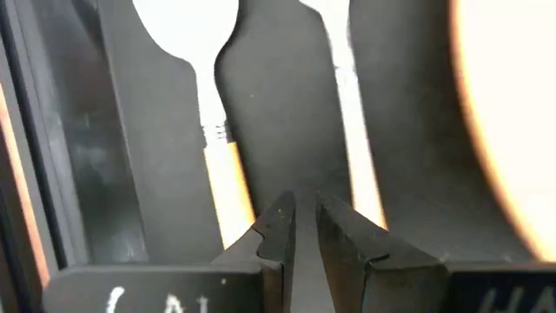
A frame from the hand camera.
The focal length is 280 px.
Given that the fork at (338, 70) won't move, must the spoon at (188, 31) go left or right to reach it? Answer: right
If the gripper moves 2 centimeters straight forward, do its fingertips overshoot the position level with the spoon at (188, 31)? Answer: nope
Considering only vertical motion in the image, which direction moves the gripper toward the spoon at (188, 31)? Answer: up
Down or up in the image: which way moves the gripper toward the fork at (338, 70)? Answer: up
